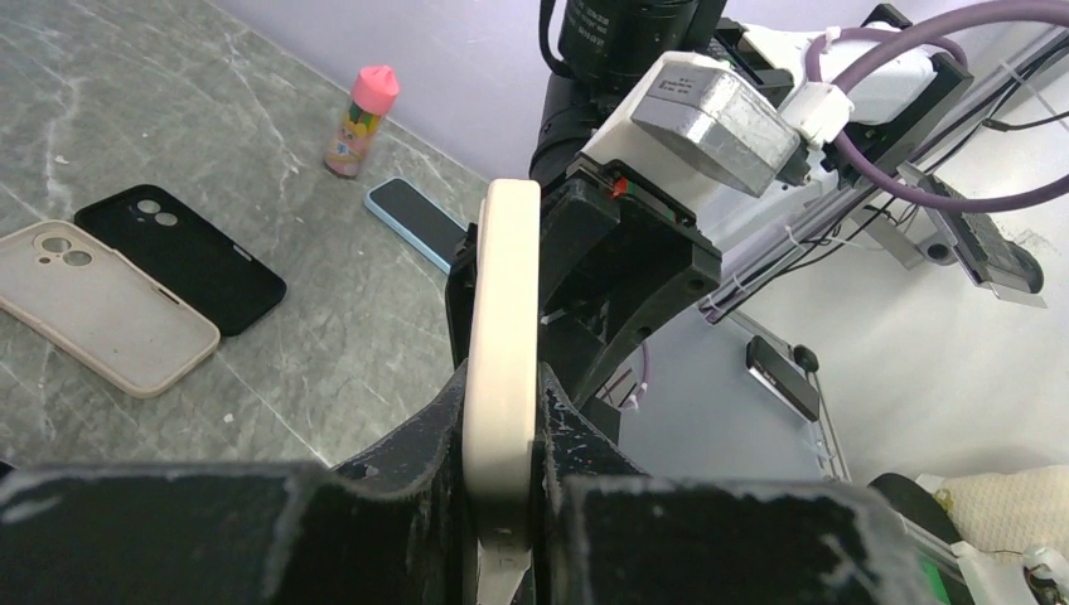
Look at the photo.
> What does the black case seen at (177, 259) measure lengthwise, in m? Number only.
0.157
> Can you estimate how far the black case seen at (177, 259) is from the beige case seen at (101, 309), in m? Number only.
0.071
